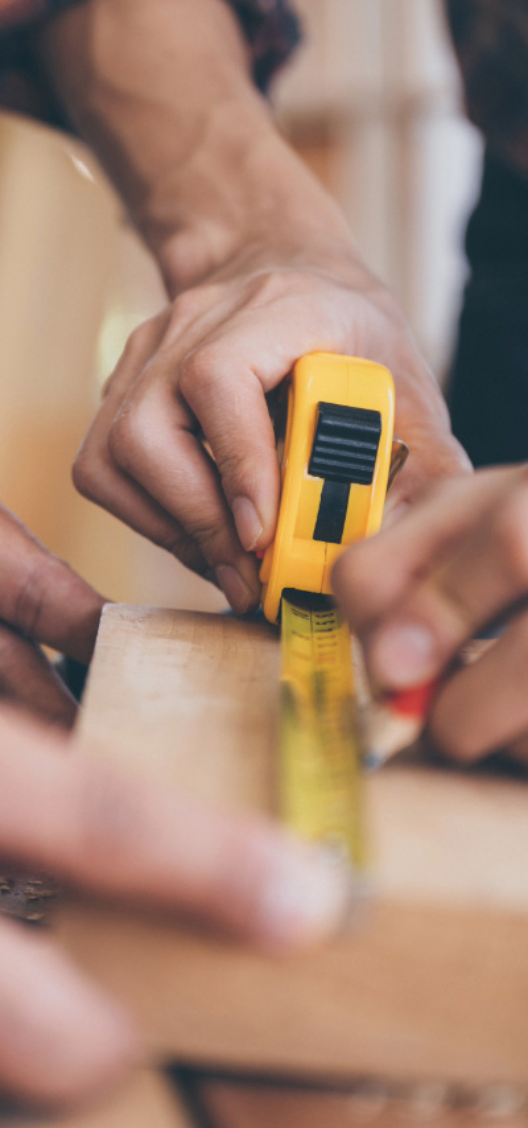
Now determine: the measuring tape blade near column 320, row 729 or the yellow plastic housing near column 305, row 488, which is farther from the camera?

That's the yellow plastic housing.

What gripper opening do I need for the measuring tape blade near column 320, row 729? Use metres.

Somewhere near 0.015 m.

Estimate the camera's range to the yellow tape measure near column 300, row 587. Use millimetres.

309 mm from the camera.

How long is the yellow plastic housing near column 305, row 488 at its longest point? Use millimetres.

67 mm or so.

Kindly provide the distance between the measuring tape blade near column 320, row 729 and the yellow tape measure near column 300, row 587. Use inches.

Around 2.6 in.

